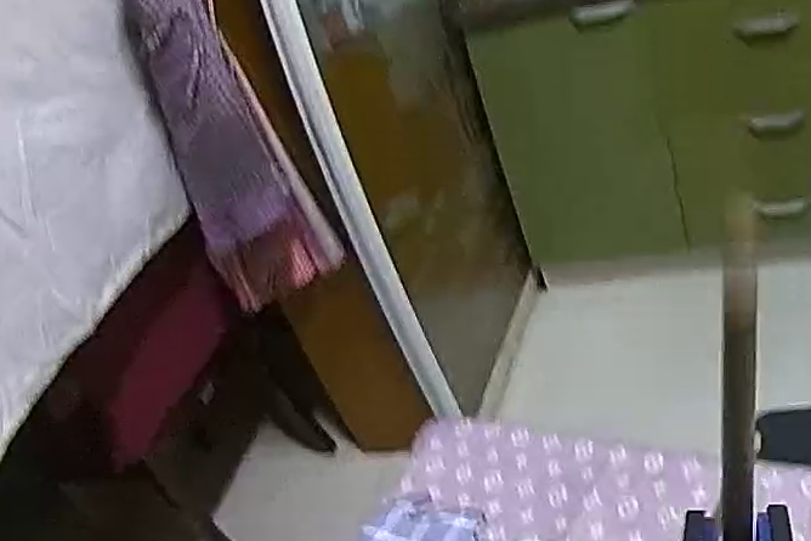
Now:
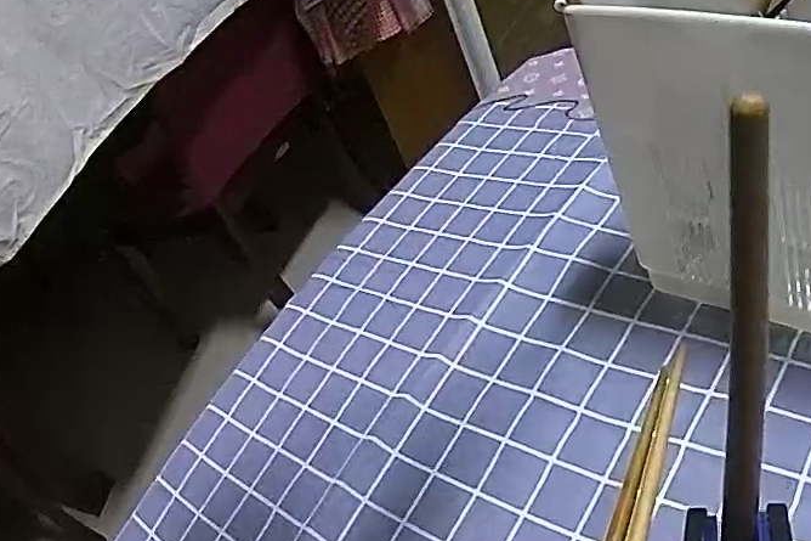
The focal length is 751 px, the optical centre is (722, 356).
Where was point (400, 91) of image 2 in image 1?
[320, 331]
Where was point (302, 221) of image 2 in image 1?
[236, 448]
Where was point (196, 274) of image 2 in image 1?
[135, 495]
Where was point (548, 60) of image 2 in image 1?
[451, 438]
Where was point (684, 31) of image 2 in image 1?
out of view
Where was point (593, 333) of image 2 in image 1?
out of view
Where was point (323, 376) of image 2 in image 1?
out of view
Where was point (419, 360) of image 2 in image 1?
out of view
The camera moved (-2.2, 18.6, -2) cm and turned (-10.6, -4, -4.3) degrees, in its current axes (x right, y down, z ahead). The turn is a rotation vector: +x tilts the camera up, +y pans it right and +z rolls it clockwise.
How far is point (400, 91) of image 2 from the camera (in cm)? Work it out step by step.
Match in image 1: (320, 331)
Lens distortion: too large to triangulate
Estimated depth: about 134.6 cm
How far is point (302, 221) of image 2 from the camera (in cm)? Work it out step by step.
Match in image 1: (236, 448)
Lens distortion: too large to triangulate
Estimated depth: about 170.8 cm
